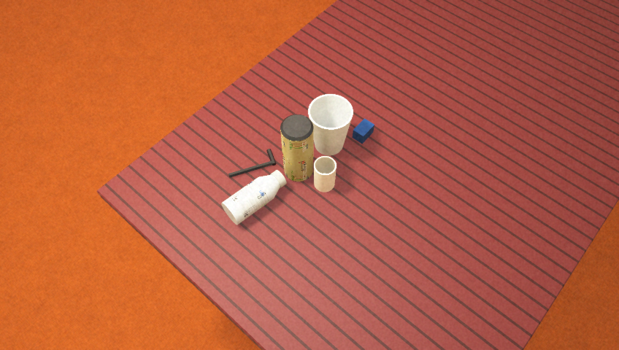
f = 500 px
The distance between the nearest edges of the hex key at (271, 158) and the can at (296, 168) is 1.6 cm.
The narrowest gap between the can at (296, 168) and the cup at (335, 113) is 1.7 cm.
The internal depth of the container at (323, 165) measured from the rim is 5.2 cm.
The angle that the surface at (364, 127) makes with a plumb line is 89 degrees.
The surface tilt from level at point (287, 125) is 1 degree.
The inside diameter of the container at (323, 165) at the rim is 3.4 cm.
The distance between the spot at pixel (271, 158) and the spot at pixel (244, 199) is 11.8 cm.
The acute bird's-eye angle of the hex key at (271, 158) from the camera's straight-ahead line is 71 degrees.
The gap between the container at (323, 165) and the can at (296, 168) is 0.8 cm.
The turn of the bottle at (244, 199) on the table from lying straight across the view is 40 degrees.
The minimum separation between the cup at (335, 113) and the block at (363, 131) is 1.7 cm.
